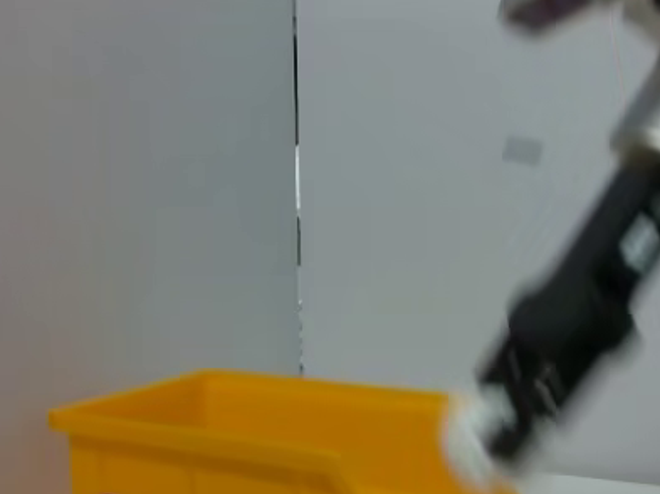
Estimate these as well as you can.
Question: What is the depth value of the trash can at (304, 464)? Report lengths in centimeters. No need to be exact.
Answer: 46 centimeters

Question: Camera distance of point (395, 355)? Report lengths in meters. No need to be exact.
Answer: 0.91 meters

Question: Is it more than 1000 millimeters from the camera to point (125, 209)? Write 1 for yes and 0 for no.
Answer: 0

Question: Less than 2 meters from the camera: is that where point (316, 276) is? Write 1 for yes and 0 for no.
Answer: 1

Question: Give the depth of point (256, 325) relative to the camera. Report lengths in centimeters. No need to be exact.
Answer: 85 centimeters

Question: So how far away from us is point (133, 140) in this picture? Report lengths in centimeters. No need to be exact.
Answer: 69 centimeters

